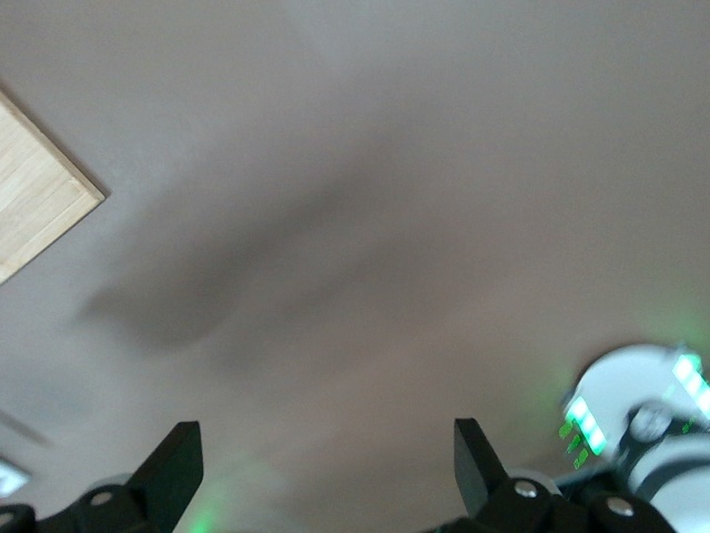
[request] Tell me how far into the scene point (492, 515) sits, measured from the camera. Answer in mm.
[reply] The camera is 94 millimeters from point (492, 515).
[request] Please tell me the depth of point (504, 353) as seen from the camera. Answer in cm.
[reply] The depth is 62.6 centimeters.
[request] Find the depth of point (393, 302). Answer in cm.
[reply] Point (393, 302) sits about 59.4 centimeters away.
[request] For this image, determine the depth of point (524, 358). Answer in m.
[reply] It's 0.627 meters away.
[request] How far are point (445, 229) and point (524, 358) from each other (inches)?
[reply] About 9.6 inches, straight-line.
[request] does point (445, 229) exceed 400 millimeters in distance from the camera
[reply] yes
